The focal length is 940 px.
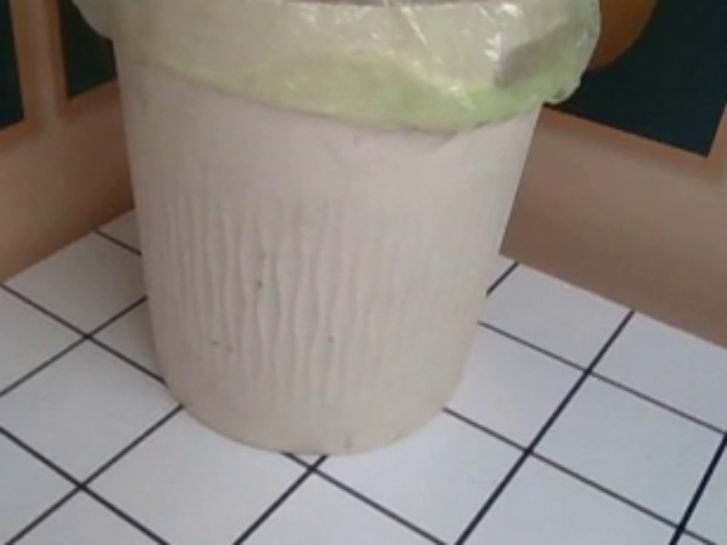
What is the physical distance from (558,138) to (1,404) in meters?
0.488

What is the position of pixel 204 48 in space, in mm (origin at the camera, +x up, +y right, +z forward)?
(100, -72, 415)

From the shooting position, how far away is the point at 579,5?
18.24 inches

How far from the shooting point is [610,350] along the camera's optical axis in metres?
0.705

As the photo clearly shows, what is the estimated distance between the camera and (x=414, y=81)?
394mm

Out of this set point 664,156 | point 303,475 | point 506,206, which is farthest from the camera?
point 664,156

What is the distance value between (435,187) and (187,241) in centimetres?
14.2

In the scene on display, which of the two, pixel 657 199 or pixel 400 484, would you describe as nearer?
pixel 400 484

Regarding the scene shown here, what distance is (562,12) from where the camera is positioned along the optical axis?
449 mm

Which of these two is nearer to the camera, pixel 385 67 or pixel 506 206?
pixel 385 67

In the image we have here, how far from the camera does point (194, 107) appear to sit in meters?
0.441

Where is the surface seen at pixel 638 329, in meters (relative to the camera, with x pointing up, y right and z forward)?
(-0.043, 0.209, 0.730)

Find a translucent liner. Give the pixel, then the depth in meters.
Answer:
[487, 64], 0.414 meters

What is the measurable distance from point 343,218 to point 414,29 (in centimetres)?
9.9

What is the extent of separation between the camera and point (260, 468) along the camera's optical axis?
22.66 inches

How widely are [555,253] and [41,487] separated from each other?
1.604 ft

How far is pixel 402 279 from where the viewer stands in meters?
0.487

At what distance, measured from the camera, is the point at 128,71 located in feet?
1.532
